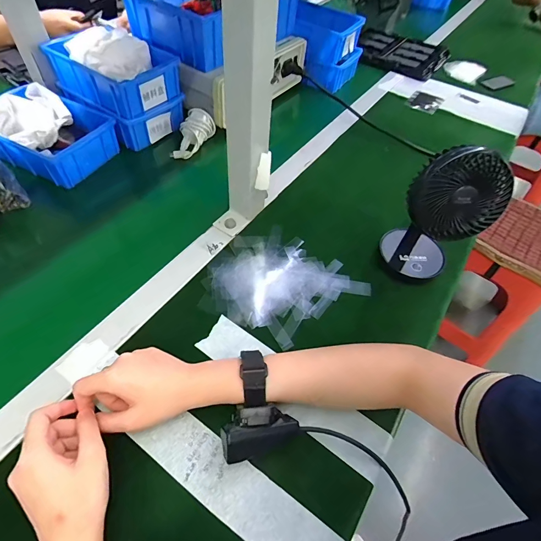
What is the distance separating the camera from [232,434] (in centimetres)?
30.8

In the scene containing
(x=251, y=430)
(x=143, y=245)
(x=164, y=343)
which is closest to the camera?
(x=251, y=430)

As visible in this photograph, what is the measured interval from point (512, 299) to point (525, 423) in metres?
1.265

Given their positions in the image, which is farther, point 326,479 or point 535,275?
point 535,275

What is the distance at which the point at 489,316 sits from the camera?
194.4cm

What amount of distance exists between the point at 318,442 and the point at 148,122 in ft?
1.906

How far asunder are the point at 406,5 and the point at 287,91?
55.19 inches

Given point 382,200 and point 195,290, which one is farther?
point 382,200

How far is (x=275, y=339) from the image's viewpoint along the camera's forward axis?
42.1 cm

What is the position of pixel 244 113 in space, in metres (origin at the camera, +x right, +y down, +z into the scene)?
(-0.031, -0.184, 0.401)

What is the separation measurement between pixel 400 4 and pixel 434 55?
104.8 cm

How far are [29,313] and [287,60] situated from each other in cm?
77.4

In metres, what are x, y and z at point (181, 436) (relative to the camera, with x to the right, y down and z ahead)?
(-0.091, 0.169, 0.349)

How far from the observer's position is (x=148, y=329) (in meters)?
0.416

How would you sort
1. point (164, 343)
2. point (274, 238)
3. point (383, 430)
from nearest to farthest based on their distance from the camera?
point (383, 430) < point (164, 343) < point (274, 238)

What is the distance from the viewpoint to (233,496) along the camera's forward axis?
32.1cm

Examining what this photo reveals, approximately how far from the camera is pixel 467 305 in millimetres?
1970

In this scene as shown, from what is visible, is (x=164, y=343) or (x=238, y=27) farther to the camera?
(x=164, y=343)

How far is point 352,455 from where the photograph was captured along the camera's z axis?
1.141 feet

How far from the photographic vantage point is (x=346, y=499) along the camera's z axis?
0.326 metres

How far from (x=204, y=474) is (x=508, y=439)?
0.857ft

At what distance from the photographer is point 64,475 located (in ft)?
0.912

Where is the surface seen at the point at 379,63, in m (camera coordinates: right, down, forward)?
(0.328, -0.625, 1.030)
